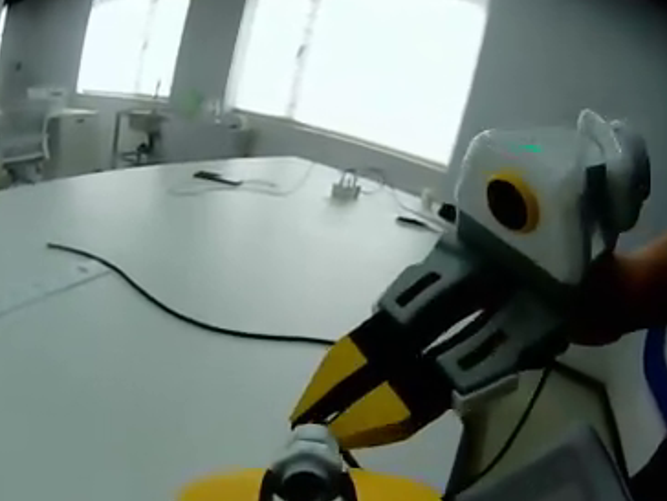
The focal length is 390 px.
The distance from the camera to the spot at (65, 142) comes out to 2.8 m.
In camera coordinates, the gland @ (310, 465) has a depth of 0.1 m.
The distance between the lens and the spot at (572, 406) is 1.9 m.
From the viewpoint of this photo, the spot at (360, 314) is 0.7 m away.
